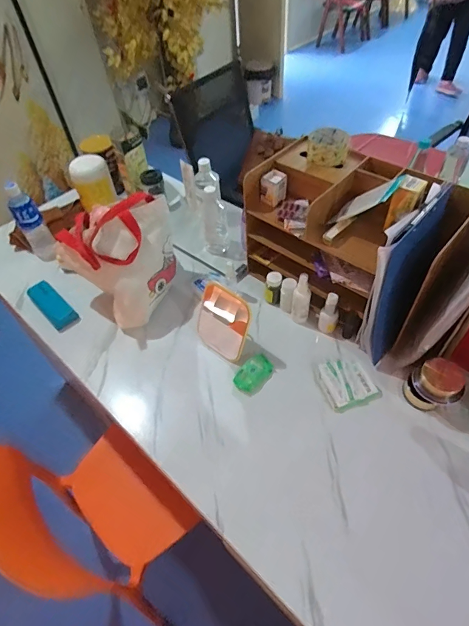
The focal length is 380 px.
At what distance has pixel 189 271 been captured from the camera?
1007mm

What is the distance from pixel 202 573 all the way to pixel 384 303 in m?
1.08

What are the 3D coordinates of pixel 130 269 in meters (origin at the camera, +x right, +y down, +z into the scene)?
(-0.219, -0.092, 0.806)

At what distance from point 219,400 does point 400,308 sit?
1.382ft

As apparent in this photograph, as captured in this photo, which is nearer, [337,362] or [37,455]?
[337,362]

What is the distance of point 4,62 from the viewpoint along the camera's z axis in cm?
199.7

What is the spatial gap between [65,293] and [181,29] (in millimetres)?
2232

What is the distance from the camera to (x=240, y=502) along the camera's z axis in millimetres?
652

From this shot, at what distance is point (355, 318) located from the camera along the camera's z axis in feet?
2.60

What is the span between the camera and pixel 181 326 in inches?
34.87

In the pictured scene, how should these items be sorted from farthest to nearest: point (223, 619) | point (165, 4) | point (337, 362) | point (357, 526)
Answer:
point (165, 4) > point (223, 619) > point (337, 362) > point (357, 526)

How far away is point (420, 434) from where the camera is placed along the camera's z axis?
0.69 metres

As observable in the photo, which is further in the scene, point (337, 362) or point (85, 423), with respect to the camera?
point (85, 423)

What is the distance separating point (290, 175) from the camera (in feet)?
2.69

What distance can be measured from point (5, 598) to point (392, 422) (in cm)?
137.0

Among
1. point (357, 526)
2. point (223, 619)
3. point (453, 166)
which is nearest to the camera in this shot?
point (357, 526)

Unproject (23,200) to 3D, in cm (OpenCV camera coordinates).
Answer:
(-53.4, -28.6, 96.7)

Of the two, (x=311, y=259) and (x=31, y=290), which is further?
(x=31, y=290)

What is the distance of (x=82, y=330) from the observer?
89.9 cm

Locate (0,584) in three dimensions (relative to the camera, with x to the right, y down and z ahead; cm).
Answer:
(-76.0, 88.5, 124.0)

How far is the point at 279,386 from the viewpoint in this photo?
2.538 ft

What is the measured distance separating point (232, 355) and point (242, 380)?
6.2 cm

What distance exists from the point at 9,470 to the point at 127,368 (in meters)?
0.34
